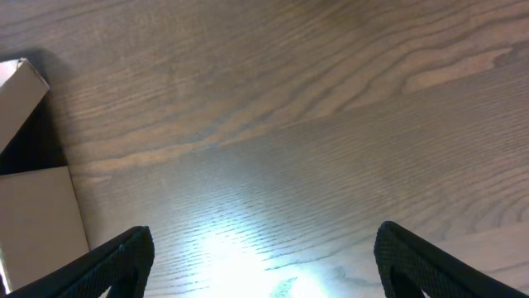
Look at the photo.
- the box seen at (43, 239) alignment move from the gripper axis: left by 23.1 centimeters and down by 13.2 centimeters
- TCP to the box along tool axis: 14.0 centimeters
